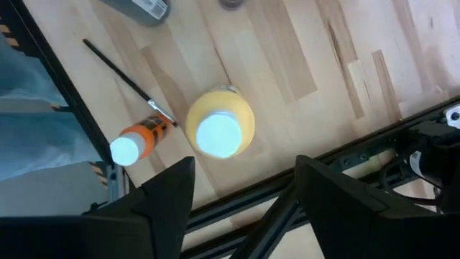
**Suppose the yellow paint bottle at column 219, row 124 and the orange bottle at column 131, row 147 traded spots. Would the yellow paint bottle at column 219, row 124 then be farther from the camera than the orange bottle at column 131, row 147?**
yes

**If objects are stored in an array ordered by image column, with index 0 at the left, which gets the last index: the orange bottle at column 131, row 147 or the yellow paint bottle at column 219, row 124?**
the yellow paint bottle

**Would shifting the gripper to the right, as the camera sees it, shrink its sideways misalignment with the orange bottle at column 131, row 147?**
no

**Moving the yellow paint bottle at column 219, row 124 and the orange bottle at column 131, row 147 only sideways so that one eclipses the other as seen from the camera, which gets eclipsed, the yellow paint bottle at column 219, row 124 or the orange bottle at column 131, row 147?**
the orange bottle

